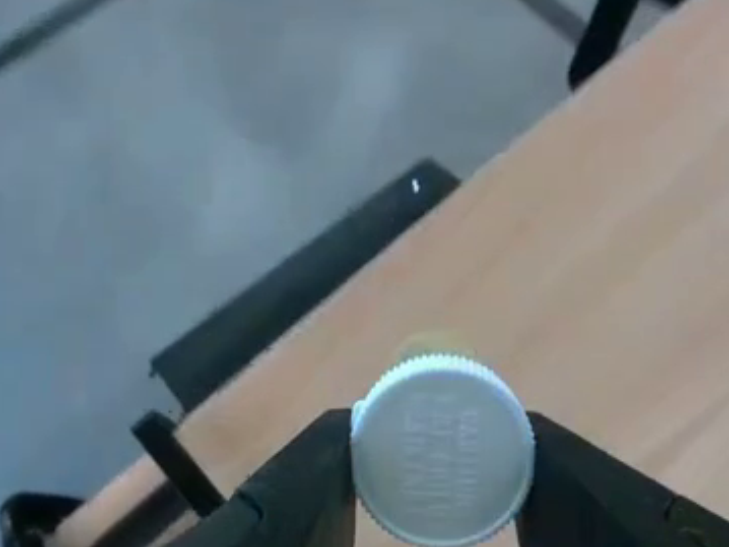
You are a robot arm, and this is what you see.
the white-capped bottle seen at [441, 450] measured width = 3 cm.
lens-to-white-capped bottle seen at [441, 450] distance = 9 cm.
